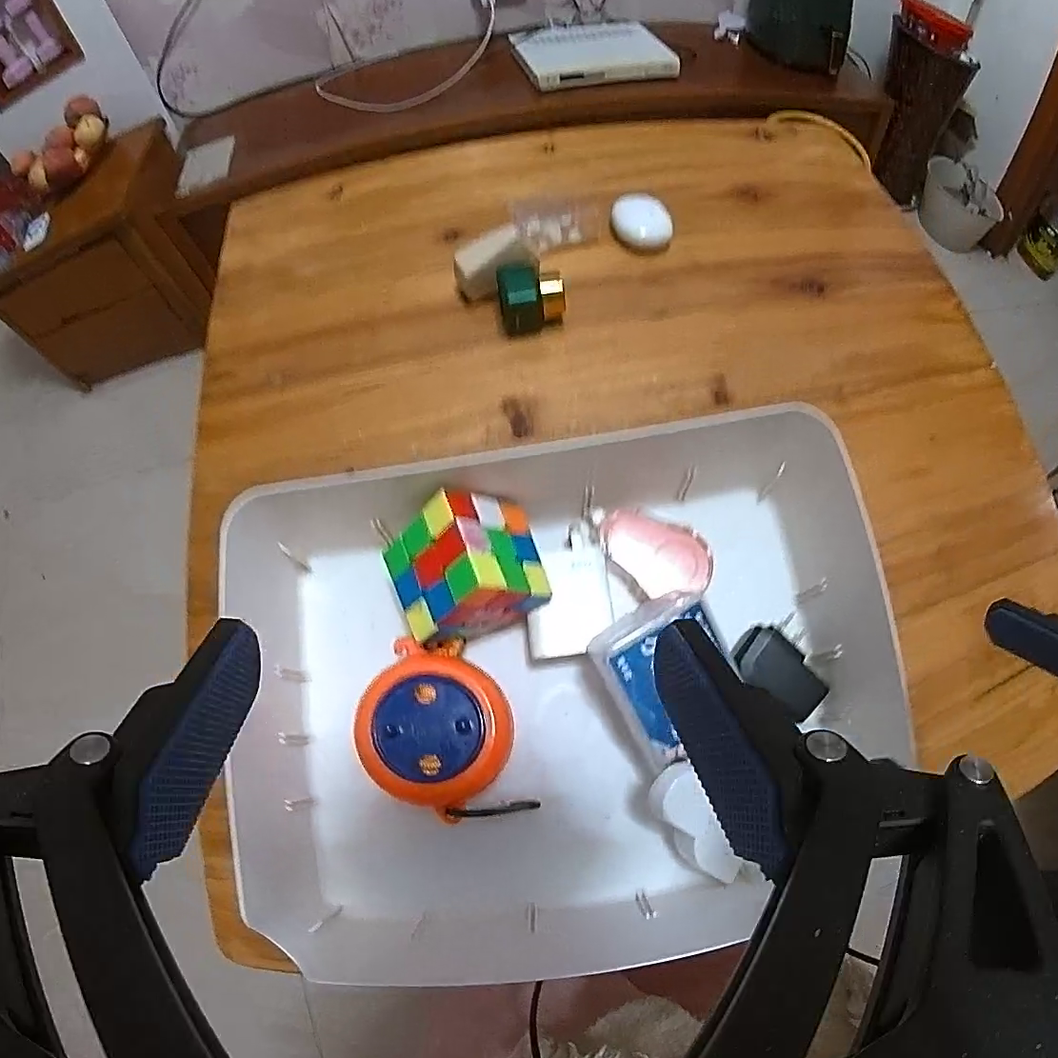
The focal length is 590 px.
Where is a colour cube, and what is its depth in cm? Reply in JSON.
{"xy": [465, 564], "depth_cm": 25.9}
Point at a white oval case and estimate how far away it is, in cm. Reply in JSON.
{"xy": [641, 220], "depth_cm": 39.9}
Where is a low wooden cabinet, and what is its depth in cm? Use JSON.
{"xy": [98, 282], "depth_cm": 103.5}
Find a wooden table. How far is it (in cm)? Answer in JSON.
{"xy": [641, 368], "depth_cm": 37.1}
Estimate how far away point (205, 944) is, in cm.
77.5
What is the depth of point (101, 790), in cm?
6.3
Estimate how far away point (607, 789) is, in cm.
27.0
